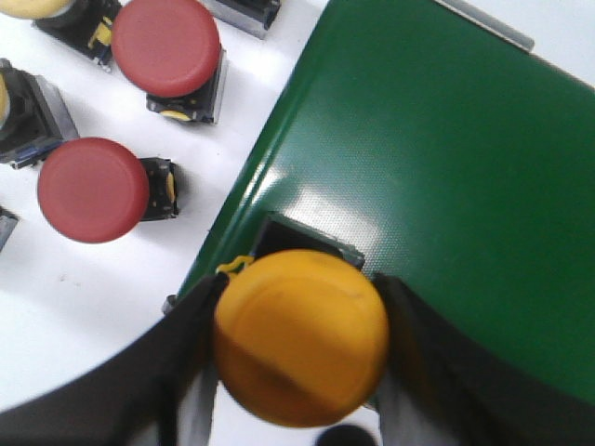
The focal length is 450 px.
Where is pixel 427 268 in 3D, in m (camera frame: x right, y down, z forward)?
(0.050, 0.026, 0.178)

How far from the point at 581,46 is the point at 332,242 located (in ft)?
0.670

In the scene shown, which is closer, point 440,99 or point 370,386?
point 370,386

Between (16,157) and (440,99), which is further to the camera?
(16,157)

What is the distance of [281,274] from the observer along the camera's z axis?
0.333 ft

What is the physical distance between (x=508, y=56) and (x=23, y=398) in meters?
0.277

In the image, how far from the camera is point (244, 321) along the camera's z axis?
0.325ft

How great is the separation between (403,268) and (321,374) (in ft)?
0.287

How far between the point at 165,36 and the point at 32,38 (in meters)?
0.112

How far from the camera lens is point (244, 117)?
0.241 m

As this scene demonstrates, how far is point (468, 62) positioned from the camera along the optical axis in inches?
7.01

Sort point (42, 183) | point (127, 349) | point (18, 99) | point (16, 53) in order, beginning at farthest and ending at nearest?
point (16, 53), point (18, 99), point (42, 183), point (127, 349)

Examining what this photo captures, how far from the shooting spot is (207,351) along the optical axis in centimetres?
10.3

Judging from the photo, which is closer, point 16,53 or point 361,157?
point 361,157

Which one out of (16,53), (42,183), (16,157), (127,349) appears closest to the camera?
(127,349)

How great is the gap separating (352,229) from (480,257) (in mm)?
52

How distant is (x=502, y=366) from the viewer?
78 millimetres

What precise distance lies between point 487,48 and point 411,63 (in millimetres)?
31

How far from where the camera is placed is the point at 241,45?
240mm

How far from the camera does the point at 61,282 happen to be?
9.25 inches

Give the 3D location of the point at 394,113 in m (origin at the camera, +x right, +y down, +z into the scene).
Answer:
(0.037, -0.034, 0.176)

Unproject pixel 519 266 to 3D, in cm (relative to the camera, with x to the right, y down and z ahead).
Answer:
(8.7, 2.5, 18.1)

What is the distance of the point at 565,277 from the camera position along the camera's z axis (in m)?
0.182
